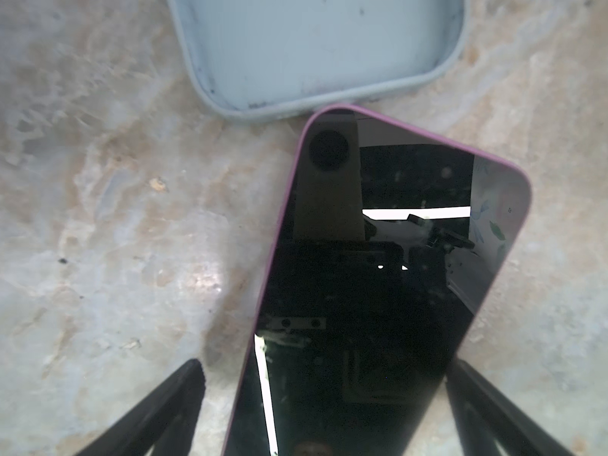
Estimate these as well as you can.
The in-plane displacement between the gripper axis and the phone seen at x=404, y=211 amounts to twenty-seven millimetres to the right and fifty-five millimetres up.
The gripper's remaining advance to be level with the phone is fifteen millimetres.
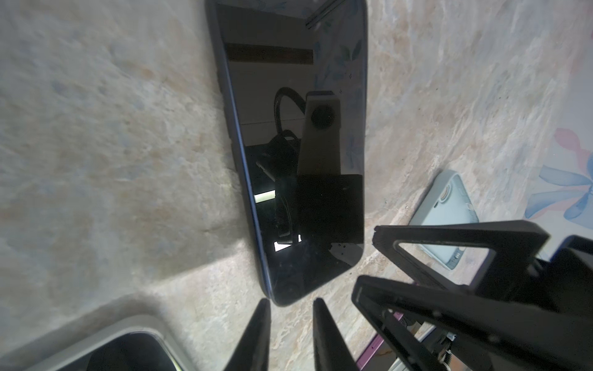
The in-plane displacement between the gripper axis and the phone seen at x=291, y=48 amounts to two millimetres to the right and ninety-nine millimetres up.
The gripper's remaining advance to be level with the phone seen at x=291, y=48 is forty-eight millimetres.
